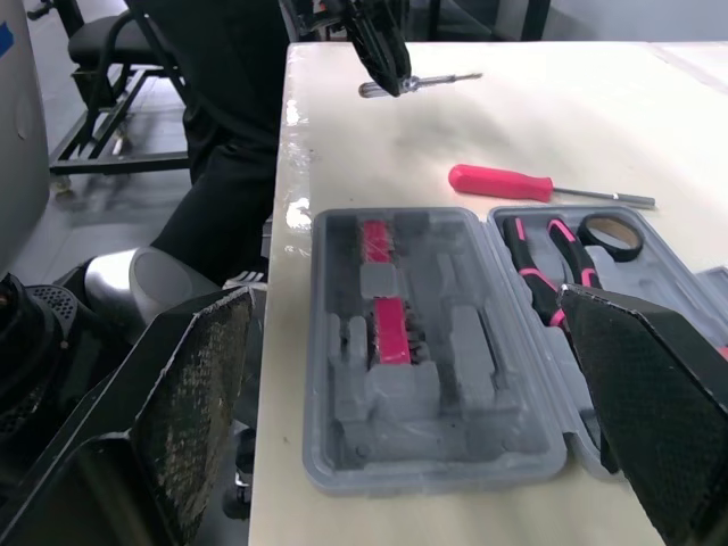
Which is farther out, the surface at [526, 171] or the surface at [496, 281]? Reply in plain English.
The surface at [526, 171] is the more distant one.
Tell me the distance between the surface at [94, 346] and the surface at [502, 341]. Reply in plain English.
Straight line: 29.6 cm.
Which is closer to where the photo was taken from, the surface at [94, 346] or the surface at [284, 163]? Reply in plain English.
The surface at [94, 346] is nearer the lens.
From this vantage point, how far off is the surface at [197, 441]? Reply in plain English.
Maybe 6.8 cm.
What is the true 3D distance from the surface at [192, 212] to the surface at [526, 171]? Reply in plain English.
About 64.6 cm apart.
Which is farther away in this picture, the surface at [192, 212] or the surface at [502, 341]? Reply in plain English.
Looks like the surface at [192, 212].
